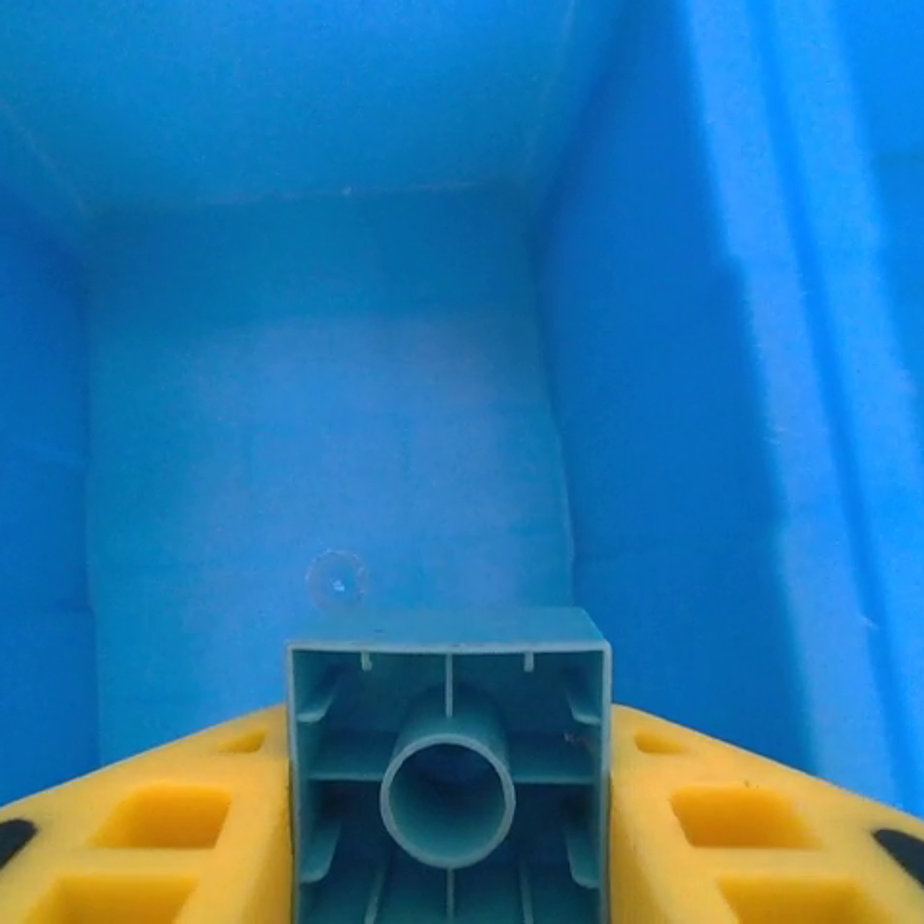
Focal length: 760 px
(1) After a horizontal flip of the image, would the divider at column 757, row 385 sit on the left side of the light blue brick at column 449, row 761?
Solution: yes
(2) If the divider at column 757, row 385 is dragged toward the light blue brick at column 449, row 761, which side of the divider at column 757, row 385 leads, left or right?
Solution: left
